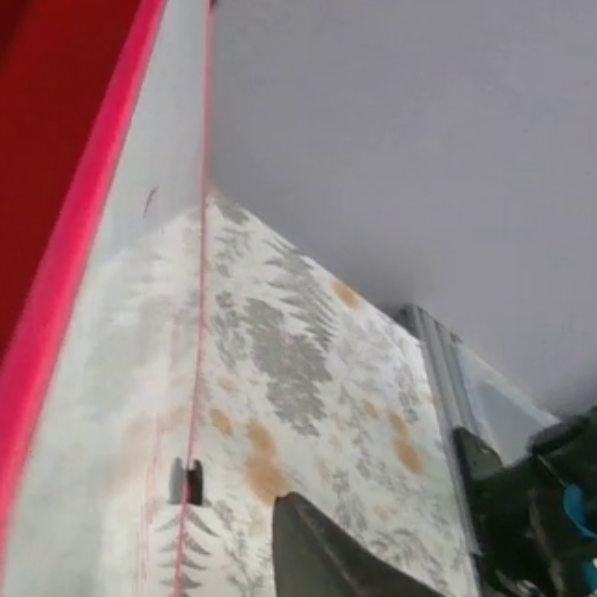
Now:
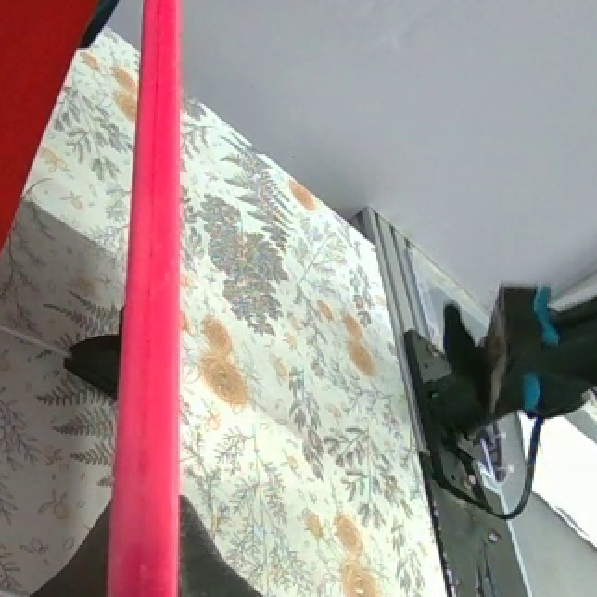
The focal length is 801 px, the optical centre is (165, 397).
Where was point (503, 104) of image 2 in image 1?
[544, 203]
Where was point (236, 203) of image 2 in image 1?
[279, 305]
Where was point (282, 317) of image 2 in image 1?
[326, 418]
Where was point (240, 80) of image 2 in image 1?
[281, 186]
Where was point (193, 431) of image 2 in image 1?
[236, 537]
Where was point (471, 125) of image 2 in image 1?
[513, 223]
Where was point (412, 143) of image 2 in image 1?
[454, 242]
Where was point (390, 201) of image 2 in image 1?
[432, 299]
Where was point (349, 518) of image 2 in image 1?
out of view
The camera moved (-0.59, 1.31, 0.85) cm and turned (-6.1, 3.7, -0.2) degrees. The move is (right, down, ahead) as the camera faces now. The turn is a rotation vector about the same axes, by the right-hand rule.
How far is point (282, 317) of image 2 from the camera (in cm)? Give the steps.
Same point in image 1: (326, 418)
Lens distortion: small
Without the rotation = (326, 418) rotated by (6.1, -3.7, 0.2) degrees = (273, 333)
Disparity in y = 333 − 317 = 16 px
Pixels from centre = 333 − 397 = -64 px
Depth = (focal length × move down − pixels from centre × move ahead) / disparity = (801 × 1.31 − (-64) × 0.85) / 16 = (1049.31 − (-54.4)) / 16 = 1103.71 / 16 = 69.0 cm
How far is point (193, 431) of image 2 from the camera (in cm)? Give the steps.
Same point in image 1: (236, 537)
Lens distortion: small
Without the rotation = (236, 537) rotated by (6.1, -3.7, 0.2) degrees = (183, 450)
Disparity in y = 450 − 431 = 19 px
Pixels from centre = 450 − 397 = 53 px
Depth = (focal length × move down − pixels from centre × move ahead) / disparity = (801 × 1.31 − 53 × 0.85) / 19 = (1049.31 − 45.05) / 19 = 1004.26 / 19 = 52.9 cm
